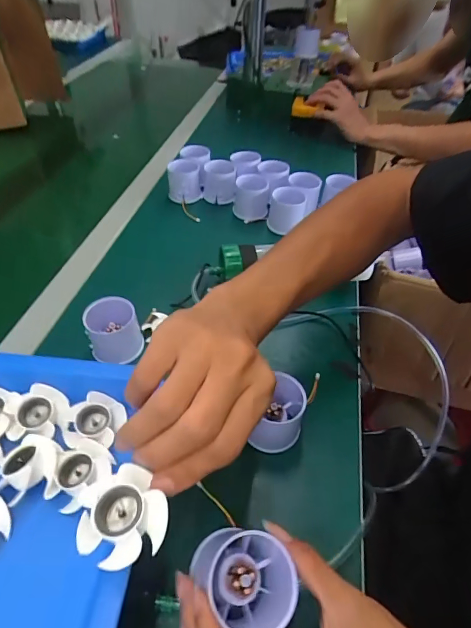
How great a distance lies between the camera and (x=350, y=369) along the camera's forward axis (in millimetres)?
432

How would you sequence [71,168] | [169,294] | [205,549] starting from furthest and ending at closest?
[71,168], [169,294], [205,549]

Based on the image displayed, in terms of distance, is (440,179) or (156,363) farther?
(440,179)

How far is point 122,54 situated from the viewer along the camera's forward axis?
50.10 inches

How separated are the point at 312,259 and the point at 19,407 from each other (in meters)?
0.249

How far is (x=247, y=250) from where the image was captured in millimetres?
482

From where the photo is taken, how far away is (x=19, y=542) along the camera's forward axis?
0.243 metres

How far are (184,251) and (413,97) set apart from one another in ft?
6.407

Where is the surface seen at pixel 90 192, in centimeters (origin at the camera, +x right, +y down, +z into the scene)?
(-42.2, -35.4, 115.0)

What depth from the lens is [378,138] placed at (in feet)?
2.582

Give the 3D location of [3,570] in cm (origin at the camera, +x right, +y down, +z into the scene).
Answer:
(-13.7, 15.2, 23.5)

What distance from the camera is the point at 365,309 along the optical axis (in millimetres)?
488

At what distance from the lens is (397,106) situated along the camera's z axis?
1988mm

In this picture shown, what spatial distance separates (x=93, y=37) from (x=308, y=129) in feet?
3.728

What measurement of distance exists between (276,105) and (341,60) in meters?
0.238

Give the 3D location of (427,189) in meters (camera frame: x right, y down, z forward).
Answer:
(0.167, -0.108, 0.344)

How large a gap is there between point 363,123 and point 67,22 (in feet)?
4.465

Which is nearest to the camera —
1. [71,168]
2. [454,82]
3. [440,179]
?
[440,179]

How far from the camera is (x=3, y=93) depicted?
877 mm

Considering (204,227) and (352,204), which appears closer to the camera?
(352,204)

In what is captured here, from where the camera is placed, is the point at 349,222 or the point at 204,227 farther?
the point at 204,227

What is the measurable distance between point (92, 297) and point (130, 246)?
0.087 metres

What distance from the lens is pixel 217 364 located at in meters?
0.206
